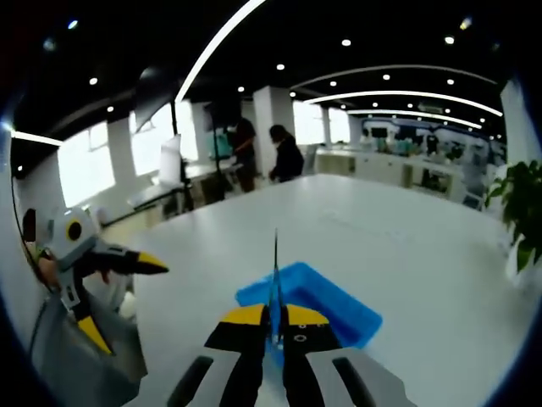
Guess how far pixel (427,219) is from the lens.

0.455 metres.

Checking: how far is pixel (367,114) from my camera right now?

4.680 metres.

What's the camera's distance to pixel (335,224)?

0.508 metres.

